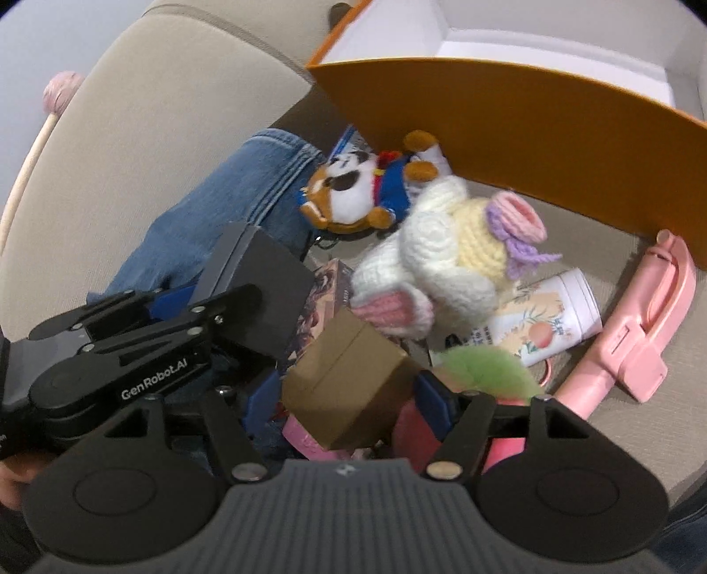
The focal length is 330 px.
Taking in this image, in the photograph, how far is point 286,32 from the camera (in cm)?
33.4

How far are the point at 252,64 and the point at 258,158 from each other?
0.200 meters

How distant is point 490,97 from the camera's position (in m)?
0.135

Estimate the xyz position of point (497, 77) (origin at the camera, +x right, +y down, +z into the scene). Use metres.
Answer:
(0.072, -0.106, 0.120)

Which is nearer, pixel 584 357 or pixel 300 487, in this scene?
pixel 300 487

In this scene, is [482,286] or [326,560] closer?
[326,560]

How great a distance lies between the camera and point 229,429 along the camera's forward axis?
71 mm

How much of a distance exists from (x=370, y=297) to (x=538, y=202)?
0.423 feet

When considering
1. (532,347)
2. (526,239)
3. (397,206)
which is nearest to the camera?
(526,239)

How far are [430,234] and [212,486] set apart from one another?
0.143m

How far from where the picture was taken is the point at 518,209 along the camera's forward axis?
0.147 metres

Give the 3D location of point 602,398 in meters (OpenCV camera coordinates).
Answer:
(0.143, 0.055, 0.137)

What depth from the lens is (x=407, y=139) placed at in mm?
194

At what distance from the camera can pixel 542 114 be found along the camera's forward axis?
131mm

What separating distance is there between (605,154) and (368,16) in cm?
18.7

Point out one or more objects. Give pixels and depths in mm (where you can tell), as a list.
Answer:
- tilted brown cardboard box (349, 384)
- printed white cup (548, 314): 165 mm
- pink plastic handle (641, 327)
- picture box (327, 292)
- blue jacket (395, 187): 196 mm
- crocheted white rabbit (442, 261): 160 mm

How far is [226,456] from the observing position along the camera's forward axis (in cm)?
6.1

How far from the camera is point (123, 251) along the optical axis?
0.286m
